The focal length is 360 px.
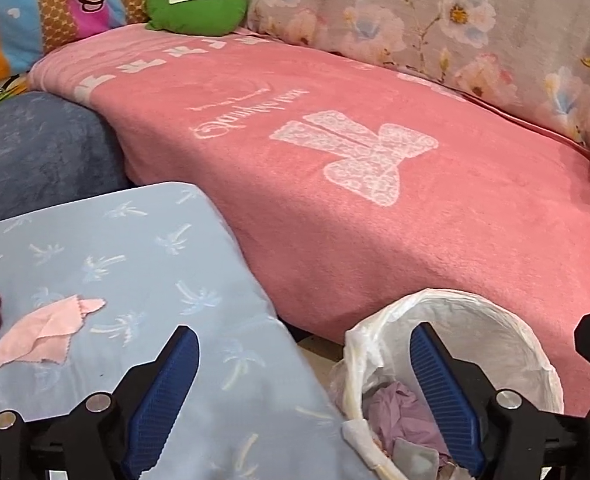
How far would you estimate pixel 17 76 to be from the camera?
71.0 centimetres

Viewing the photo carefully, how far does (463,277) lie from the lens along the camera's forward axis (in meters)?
0.383

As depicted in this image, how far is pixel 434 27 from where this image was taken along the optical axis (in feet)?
2.568

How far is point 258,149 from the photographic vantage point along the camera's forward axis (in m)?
0.492

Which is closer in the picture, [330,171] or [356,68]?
[330,171]

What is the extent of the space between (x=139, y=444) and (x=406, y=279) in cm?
39.2

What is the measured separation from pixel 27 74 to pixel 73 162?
0.450 meters

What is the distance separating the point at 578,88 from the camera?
2.123ft

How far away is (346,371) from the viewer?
0.297 m

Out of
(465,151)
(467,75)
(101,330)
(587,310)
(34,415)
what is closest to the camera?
(34,415)

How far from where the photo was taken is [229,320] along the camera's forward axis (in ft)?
1.114

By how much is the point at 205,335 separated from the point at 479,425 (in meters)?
0.289

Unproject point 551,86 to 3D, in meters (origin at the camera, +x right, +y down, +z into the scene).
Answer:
(0.654, -0.391, 0.686)

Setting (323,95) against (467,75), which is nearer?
(323,95)

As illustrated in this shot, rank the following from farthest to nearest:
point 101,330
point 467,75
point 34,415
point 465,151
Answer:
point 467,75
point 465,151
point 101,330
point 34,415

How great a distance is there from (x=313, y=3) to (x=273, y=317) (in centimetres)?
98.2

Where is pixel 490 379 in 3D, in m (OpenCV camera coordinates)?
(0.249, 0.179, 0.386)

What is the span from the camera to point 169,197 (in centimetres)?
46.6

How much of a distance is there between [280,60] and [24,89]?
744 millimetres

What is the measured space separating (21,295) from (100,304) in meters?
0.104

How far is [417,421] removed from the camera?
1.379 feet

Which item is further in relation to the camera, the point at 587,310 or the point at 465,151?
the point at 465,151

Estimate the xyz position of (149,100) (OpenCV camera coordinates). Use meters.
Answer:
(-0.270, -0.255, 0.587)
